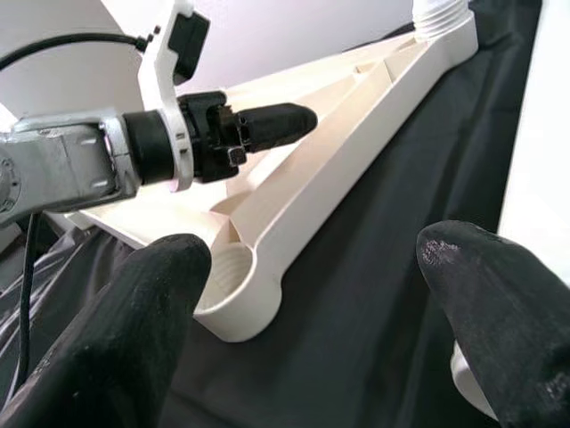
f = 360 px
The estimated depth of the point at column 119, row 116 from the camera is 21.6 cm.
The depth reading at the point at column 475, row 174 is 22.6 cm.
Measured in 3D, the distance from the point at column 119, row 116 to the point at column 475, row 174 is 22.2 cm.
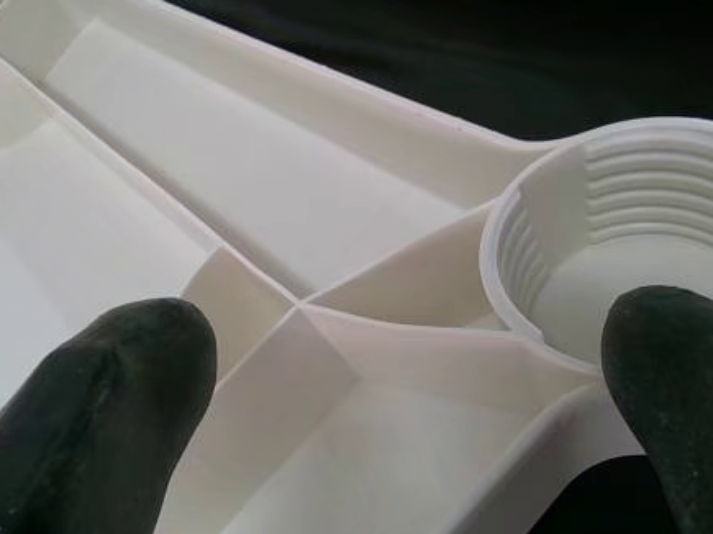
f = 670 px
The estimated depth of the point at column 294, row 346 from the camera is 14.7 cm.
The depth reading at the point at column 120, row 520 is 7.0 cm.
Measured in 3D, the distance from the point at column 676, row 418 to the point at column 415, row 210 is 11.8 cm.
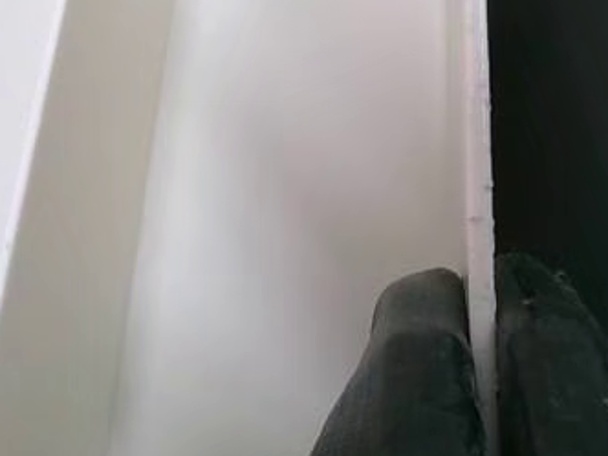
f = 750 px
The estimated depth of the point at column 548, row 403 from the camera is 6.1 cm.
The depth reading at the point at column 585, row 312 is 7.4 cm.
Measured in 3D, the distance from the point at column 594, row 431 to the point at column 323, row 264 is 11.2 cm.
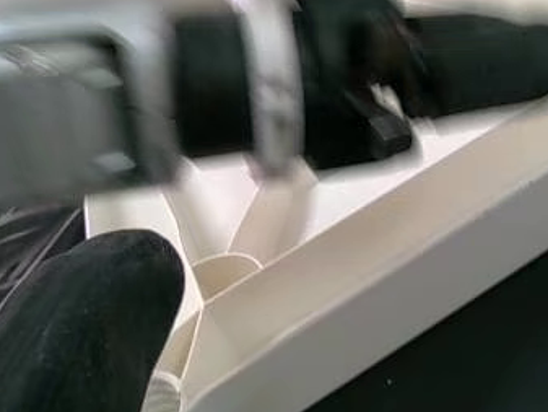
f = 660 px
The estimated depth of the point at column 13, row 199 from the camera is 18.9 cm.
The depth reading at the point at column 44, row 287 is 7.7 cm.
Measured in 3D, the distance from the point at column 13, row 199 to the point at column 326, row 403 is 14.1 cm.
